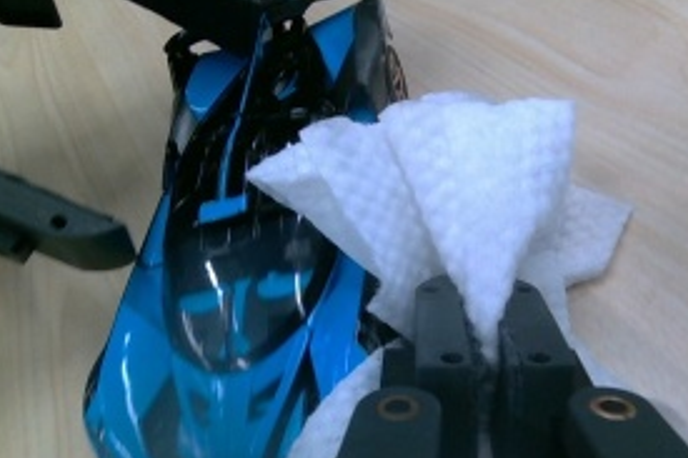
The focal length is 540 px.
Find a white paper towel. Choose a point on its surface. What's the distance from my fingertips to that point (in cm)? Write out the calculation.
Where the fingertips would meet: at (466, 329), depth ≈ 11.2 cm
White paper towel: at (434, 191), depth ≈ 9.4 cm
Forward = object depth - fingertip depth = 9.4 - 11.2 = -1.8 cm
Right of the fingertips ≈ -0.7 cm
Down from the fingertips ≈ -2.5 cm
Straight-line distance = √(forward² + right² + down²) = √((-1.8)² + (-0.7)² + (-2.5)²) = 3.2 cm
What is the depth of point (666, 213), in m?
0.125
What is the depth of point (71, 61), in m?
0.254
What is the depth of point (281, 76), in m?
0.139
